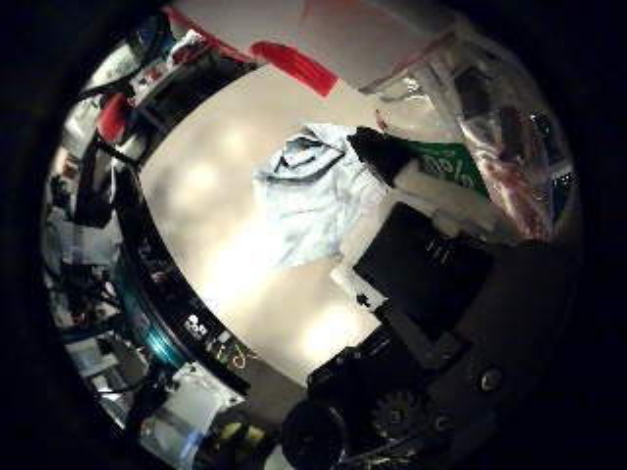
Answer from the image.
The distance between the lens and the point at (336, 194) is 27.4 centimetres.
From the viewpoint of this photo, the point at (294, 310) is 26.2 centimetres away.
The range from the camera to the point at (290, 169) is 26.5 centimetres.
The vector from the point at (290, 169) to the point at (336, 194) has a length of 9.8 centimetres.
From the viewpoint of this photo, the point at (283, 341) is 25.4 centimetres away.
The distance of the point at (294, 310) from the point at (259, 161) is about 31.0 centimetres.
Looking through the camera, the point at (251, 310) is about 25.9 centimetres away.
The point at (259, 161) sits 28.8 centimetres from the camera.
